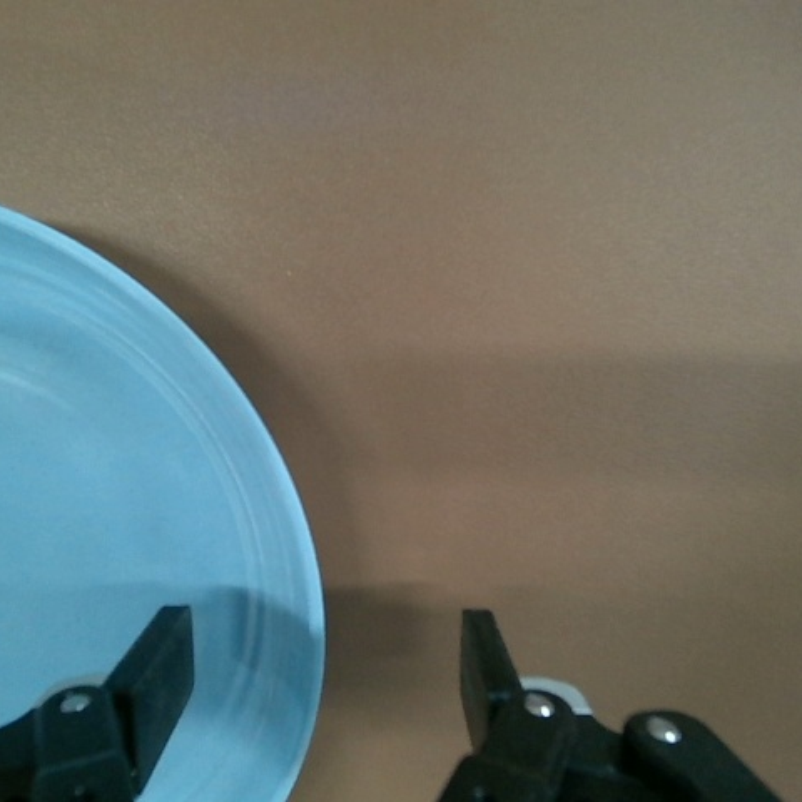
distance left right from fingers to the blue plate seen at <19, 502>? Give it in centimeters. Left: 7.9 cm.
What's the vertical misalignment between the gripper heading and the blue plate seen at <19, 502>, seen in the wrist cam? Give it in centimeters. Up: 3.5 cm.
